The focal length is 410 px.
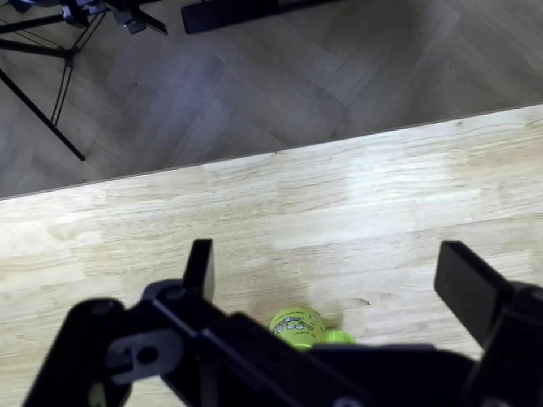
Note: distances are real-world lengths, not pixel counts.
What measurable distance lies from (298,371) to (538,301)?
76 millimetres

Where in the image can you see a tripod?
(20,51)

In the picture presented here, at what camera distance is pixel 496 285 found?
0.426 ft

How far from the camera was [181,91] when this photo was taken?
1184 millimetres

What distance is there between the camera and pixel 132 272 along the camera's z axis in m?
0.60

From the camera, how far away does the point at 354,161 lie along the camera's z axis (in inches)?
21.59

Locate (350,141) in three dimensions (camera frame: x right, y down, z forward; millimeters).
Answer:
(102, -81, 542)

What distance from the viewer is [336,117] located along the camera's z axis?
1.19 m

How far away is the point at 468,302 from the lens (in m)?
0.14

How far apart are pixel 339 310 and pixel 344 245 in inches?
3.99

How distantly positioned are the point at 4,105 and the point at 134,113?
40.4 centimetres

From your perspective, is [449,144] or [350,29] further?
[350,29]

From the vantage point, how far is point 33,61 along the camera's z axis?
3.879 feet

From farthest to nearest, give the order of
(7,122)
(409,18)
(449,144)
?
(7,122) > (409,18) > (449,144)

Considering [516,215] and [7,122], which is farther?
[7,122]

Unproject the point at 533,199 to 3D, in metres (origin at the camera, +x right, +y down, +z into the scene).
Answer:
(0.338, -0.005, 0.556)

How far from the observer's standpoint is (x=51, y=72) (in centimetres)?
118.8

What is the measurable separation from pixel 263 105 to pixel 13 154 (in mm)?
792
